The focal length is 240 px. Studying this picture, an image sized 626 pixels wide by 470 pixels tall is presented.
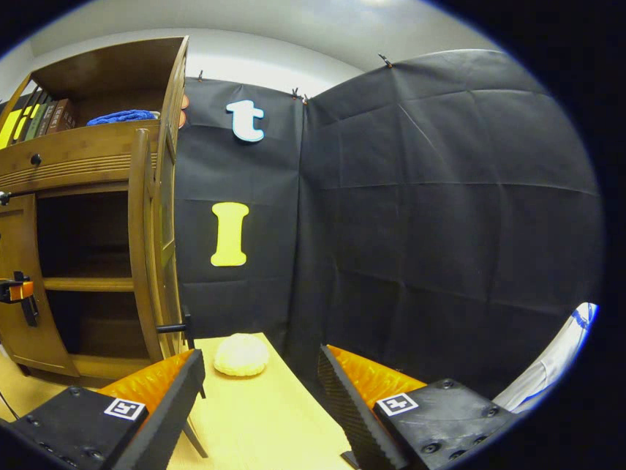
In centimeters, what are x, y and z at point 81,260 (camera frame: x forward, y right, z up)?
(48.3, -74.8, -9.0)

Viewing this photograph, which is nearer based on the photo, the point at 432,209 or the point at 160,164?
the point at 160,164

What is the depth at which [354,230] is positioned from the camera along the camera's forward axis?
0.969m

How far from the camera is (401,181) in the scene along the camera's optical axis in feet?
2.597

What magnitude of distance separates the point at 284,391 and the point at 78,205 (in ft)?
3.137

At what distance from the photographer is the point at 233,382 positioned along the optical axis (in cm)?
54.0

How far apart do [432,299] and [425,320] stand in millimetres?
84

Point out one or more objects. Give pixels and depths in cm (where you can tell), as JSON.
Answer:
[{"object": "blue cloth", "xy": [122, 116], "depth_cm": 35.6}, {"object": "pale wooden tabletop", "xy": [255, 431]}]

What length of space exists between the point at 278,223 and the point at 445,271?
82.0 cm

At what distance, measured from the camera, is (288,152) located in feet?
3.922

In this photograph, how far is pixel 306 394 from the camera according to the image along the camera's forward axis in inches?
20.10

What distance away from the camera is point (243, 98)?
3.379 feet

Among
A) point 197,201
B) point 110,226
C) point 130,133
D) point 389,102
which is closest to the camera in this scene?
point 130,133

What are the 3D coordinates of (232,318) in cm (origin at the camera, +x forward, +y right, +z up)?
(107.2, -39.2, -48.4)

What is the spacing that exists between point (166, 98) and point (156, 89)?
0.478 metres

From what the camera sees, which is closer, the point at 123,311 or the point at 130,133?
the point at 130,133

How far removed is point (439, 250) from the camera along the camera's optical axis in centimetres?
68.1

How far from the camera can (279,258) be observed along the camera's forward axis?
1199mm
